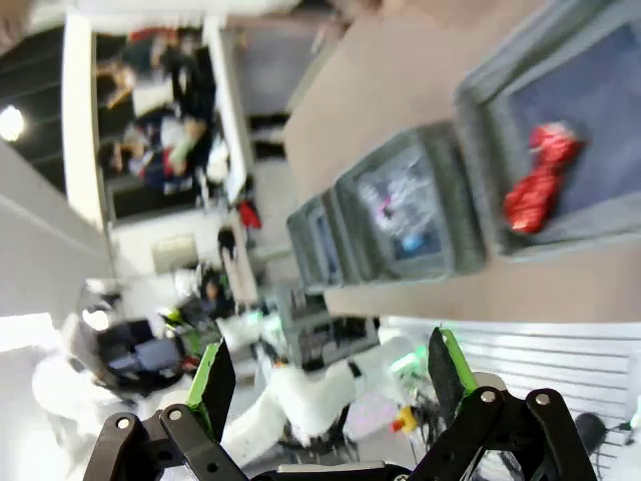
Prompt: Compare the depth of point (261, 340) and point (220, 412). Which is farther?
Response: point (261, 340)

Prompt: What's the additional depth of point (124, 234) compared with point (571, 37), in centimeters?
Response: 539.7

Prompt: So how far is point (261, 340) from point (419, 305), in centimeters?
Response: 231.0

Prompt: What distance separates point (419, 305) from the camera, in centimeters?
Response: 69.0

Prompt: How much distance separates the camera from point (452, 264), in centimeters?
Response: 46.4

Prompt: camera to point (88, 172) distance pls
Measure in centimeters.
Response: 514.5

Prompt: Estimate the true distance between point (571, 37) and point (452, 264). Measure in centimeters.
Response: 32.0

